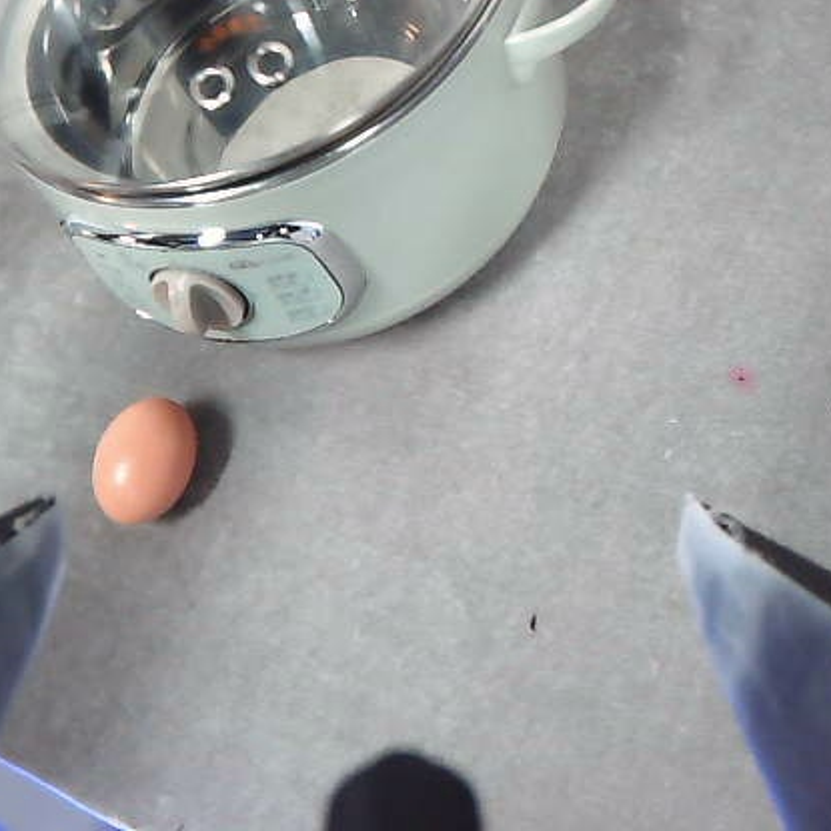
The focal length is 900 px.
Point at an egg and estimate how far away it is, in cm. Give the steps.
Position in the image: (147, 459)
Endpoints: (136, 524), (154, 397)
Size in pixels = √((154 - 136)² + (524 - 397)²) = 128 px
Actual size ≈ 5.7 cm
Distance from the camera = focal length · actual size / size in pixels = 900 · 5.7 / 128 = 40.1 cm
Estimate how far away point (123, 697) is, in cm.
38.4
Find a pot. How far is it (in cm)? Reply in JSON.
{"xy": [437, 171], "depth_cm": 33.9}
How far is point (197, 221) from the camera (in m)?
0.327
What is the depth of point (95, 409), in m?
0.454
